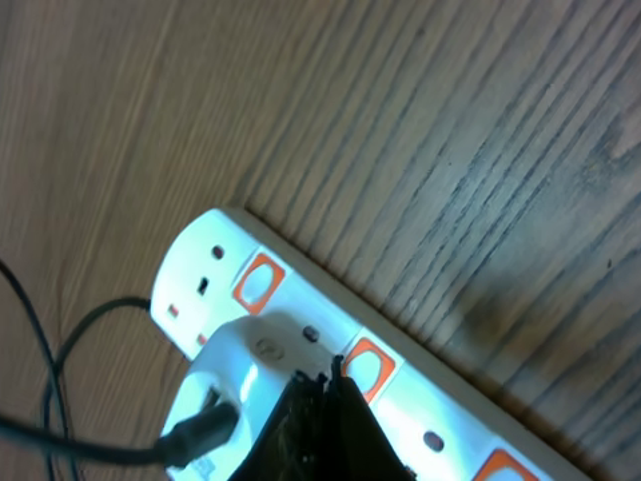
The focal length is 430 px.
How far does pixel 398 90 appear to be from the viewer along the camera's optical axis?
16.0 cm

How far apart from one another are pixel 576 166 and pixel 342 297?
3.60 inches

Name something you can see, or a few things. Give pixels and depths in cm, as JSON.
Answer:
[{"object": "socket", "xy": [444, 400], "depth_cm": 13.9}, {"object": "white adapter", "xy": [235, 381], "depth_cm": 13.4}]

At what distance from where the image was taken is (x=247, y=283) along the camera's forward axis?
17.5 cm

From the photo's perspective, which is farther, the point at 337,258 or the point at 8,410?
the point at 8,410

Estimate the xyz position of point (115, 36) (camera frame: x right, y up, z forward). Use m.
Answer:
(-0.118, 0.117, 0.250)

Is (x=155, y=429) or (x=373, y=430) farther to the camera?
(x=155, y=429)

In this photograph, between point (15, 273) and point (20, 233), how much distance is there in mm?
34

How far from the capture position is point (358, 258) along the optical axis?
0.572 ft

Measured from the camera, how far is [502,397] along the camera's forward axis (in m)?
0.148

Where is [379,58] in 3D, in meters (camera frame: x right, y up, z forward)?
(0.023, 0.069, 0.163)

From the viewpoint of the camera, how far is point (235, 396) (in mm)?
133

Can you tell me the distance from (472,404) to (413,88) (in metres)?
0.111

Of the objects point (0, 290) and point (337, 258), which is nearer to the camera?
point (337, 258)

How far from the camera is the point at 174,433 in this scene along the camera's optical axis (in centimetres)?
12.4

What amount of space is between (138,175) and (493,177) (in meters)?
0.192

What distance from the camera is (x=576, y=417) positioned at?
0.136m

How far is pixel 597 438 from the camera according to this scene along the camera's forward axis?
133 millimetres
